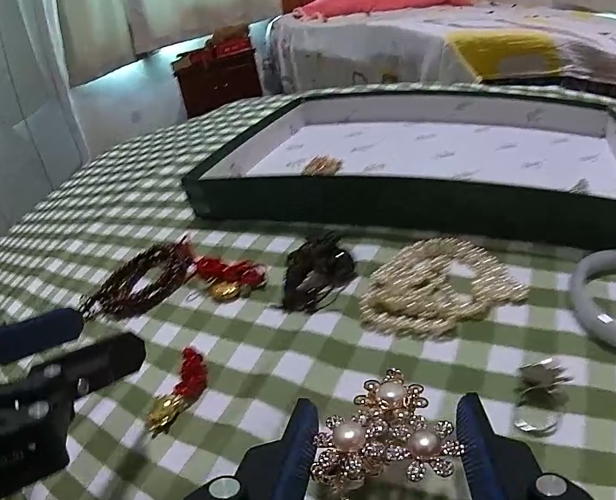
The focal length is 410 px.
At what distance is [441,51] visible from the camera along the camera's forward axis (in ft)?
1.937

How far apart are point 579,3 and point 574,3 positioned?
0.135 ft

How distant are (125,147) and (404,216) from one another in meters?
0.579

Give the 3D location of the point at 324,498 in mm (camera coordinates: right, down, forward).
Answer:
(3, 84, 123)

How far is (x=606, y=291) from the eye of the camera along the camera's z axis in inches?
6.58

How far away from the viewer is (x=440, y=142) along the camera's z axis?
35.1 centimetres

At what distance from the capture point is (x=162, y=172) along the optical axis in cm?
45.7

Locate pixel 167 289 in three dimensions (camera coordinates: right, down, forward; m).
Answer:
(-0.089, 0.022, 0.248)

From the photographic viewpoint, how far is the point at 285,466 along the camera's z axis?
8.1 cm

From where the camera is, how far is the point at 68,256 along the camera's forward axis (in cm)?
34.7

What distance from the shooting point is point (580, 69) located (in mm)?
598

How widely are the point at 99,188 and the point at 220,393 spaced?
429mm

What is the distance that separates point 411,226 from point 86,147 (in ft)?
9.115

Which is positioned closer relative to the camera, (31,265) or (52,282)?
(52,282)

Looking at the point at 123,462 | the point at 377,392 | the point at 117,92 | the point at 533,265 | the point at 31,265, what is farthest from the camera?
the point at 117,92

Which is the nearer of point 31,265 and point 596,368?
point 596,368

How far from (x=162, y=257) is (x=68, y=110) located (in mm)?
2637

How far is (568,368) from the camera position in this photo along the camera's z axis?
0.456 feet

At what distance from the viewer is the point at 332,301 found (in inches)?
8.10

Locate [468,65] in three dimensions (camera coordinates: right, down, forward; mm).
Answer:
(239, -304, 575)

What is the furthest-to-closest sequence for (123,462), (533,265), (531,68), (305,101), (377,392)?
1. (531,68)
2. (305,101)
3. (533,265)
4. (123,462)
5. (377,392)

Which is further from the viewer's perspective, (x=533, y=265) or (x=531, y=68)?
(x=531, y=68)

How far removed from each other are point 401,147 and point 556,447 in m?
0.288
